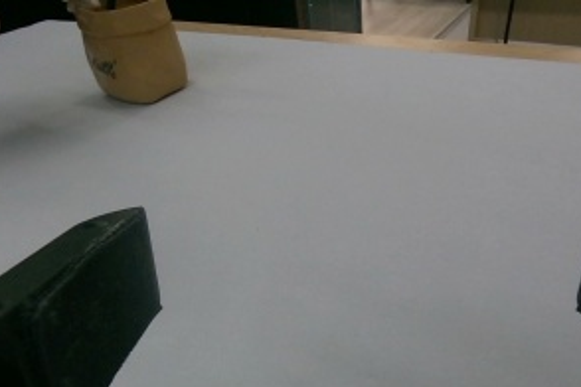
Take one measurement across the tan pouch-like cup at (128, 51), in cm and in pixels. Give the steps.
Physical size ≈ 7.5 cm
Edge pixels: (90, 62), (176, 38)
Size in pixels = √((176 - 90)² + (62 - 38)²) = 89 px
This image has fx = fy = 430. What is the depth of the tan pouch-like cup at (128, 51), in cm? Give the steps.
Depth = focal length · physical size / size in pixels = 430 · 7.5 / 89 = 36.2 cm
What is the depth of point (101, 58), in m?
0.354
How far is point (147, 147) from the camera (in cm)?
31.9
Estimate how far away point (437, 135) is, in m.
0.298
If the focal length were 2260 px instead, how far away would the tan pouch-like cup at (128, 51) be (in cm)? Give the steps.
Depth = focal length · physical size / size in pixels = 2260 · 7.5 / 89 = 190.4 cm
